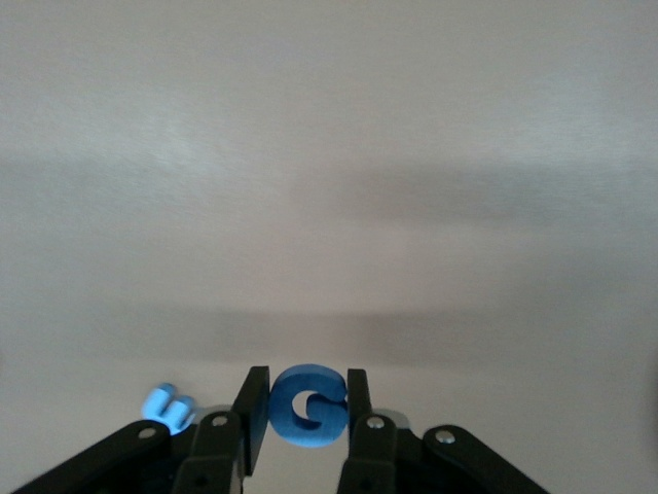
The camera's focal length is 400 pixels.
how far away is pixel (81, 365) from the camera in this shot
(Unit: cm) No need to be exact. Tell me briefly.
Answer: Around 24 cm.
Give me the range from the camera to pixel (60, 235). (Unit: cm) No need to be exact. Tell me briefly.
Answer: 23 cm, roughly.
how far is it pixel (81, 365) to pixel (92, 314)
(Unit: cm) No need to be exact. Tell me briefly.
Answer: Roughly 3 cm in a straight line.
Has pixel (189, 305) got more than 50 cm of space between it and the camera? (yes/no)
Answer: no
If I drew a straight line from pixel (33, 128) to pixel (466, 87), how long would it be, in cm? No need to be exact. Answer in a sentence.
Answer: I'd say 23 cm.
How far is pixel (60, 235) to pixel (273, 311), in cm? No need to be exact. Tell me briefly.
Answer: About 13 cm.
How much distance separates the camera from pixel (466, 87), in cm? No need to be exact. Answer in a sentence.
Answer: Its depth is about 21 cm.
